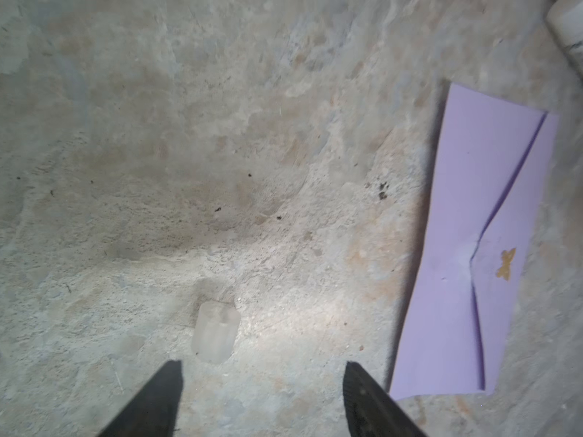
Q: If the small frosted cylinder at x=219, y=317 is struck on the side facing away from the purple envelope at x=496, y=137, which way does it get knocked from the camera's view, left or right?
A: right
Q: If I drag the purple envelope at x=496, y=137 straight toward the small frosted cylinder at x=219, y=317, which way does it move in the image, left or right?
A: left
